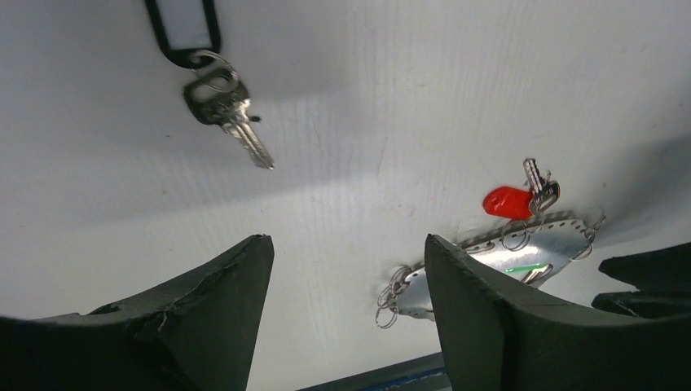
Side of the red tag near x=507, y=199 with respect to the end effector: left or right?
right
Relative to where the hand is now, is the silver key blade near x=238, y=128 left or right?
left
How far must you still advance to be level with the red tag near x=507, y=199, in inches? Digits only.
2.6
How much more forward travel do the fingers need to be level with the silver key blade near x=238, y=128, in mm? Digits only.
40
